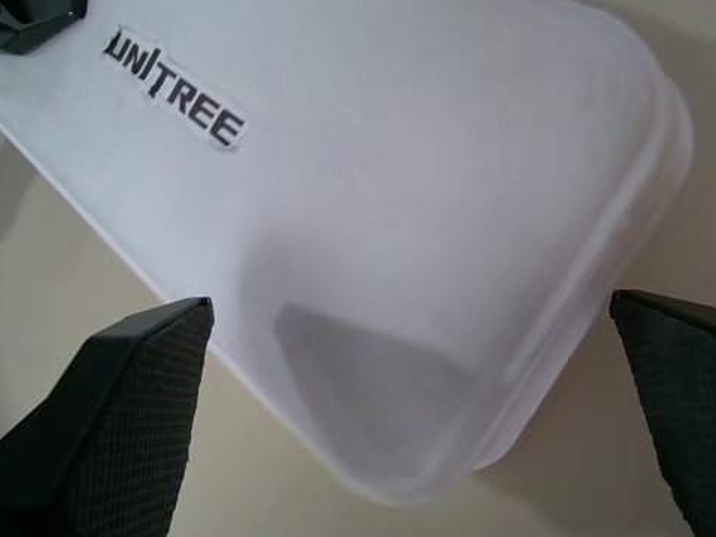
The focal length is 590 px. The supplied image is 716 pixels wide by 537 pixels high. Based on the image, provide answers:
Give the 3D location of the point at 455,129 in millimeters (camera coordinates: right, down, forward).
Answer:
(16, -23, 96)

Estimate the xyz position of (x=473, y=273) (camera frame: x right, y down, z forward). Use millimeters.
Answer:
(18, 1, 91)

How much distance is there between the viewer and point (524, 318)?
8.6 centimetres

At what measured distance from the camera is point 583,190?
8.4 cm

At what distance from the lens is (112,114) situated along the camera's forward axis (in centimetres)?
15.4

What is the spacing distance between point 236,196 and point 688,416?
0.092m

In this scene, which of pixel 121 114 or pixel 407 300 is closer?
pixel 407 300

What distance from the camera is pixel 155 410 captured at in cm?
7.7

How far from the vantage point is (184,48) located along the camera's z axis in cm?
14.1

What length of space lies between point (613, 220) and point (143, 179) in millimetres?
107

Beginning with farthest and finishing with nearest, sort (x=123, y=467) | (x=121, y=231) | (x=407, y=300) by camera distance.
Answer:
1. (x=121, y=231)
2. (x=407, y=300)
3. (x=123, y=467)

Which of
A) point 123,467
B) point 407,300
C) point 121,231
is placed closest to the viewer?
point 123,467

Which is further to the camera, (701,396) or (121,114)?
(121,114)

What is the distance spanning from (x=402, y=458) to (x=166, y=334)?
43 mm

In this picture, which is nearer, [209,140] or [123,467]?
[123,467]

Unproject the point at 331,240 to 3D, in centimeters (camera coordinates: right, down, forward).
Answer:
(-0.5, -0.5, 10.6)

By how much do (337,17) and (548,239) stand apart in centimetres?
6.1

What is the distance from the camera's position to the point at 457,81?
97 millimetres

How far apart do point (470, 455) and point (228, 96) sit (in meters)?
0.090

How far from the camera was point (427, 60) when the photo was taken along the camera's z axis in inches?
3.96

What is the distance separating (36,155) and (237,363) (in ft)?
0.347

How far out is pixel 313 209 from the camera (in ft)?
0.364

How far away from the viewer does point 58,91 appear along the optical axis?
17.3 centimetres
